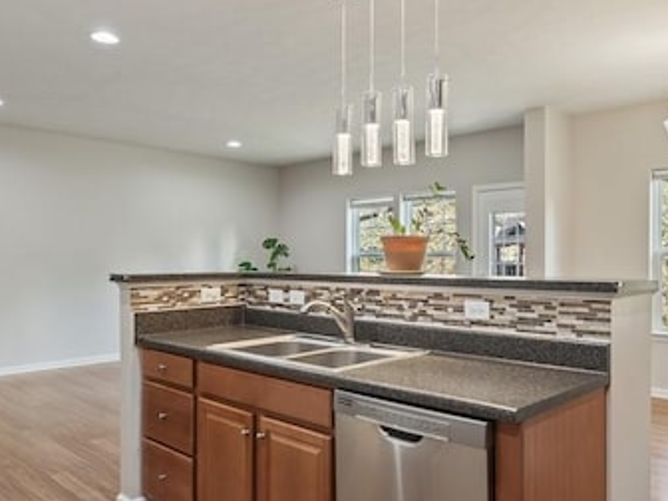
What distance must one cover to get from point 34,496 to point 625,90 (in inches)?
200

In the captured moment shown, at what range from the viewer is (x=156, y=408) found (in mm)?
2958

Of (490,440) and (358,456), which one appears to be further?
(358,456)

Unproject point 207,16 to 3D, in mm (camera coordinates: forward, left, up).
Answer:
(3589, 715, 1353)

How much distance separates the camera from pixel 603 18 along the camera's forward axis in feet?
11.1

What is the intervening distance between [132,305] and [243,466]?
3.54ft

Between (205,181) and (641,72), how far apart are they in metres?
5.69

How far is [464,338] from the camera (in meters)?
2.36

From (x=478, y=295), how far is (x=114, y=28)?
9.39 feet

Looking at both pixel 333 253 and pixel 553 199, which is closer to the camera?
pixel 553 199

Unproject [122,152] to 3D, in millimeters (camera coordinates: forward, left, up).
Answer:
(7517, 2506, 1178)

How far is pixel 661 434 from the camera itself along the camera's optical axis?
4023 mm

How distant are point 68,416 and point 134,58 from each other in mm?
2810

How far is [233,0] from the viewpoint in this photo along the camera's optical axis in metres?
3.34

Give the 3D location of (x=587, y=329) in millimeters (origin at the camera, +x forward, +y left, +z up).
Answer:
(1974, -872, -270)

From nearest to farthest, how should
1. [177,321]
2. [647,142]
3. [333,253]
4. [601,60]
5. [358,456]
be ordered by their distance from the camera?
1. [358,456]
2. [177,321]
3. [601,60]
4. [647,142]
5. [333,253]

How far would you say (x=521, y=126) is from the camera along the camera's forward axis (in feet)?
20.4

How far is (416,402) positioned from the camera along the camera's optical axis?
5.72ft

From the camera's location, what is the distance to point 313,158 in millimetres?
8456

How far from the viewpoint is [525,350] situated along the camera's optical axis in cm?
215

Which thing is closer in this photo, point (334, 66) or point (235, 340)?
point (235, 340)

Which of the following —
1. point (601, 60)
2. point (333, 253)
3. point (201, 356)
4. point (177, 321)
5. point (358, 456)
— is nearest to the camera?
point (358, 456)

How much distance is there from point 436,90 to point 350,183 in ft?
19.4
